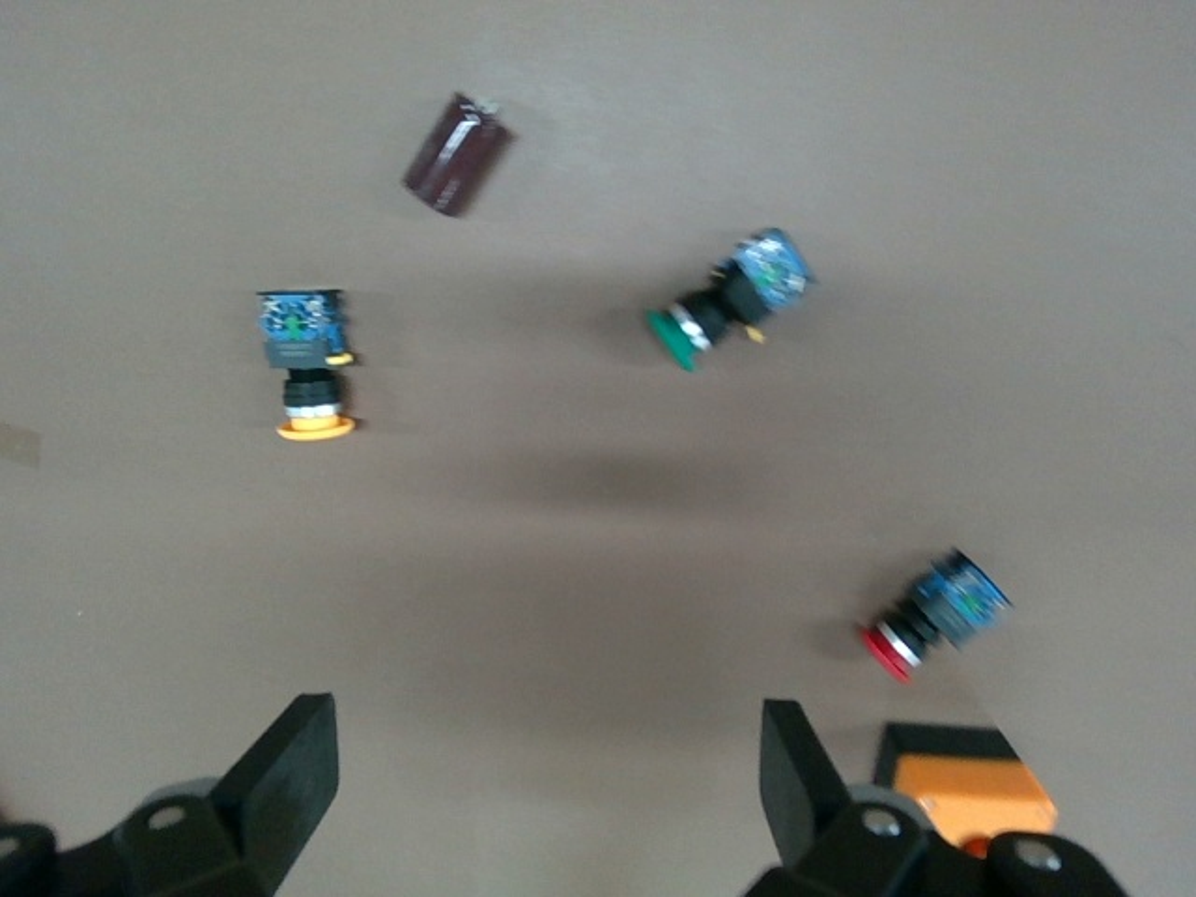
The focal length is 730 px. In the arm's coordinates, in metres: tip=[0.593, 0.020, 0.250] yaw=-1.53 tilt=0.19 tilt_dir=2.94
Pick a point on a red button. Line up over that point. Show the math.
Red button: pixel (935, 619)
Spot straight below the gripper: (599, 423)
Offset right in the image ≈ 0.192 m
Offset up in the image ≈ -0.109 m
Image right, in the arm's axes = (cos(yaw), sin(yaw)) = (cos(-1.53), sin(-1.53)) = (0.041, -0.999)
Image up, in the arm's axes = (-sin(yaw), cos(yaw)) = (0.999, 0.041)
Move = offset right × image right + offset up × image up = 0.192 × (0.041, -0.999) + (-0.109) × (0.999, 0.041) = (-0.101, -0.196) m
Goal = tip + move = (0.593, 0.020) + (-0.101, -0.196) = (0.492, -0.176) m
Length of the move = √((-0.101)² + (-0.196)²) = 0.220 m
Lined up already (within 0.02 m)? 0.220 ≥ 0.02, so no
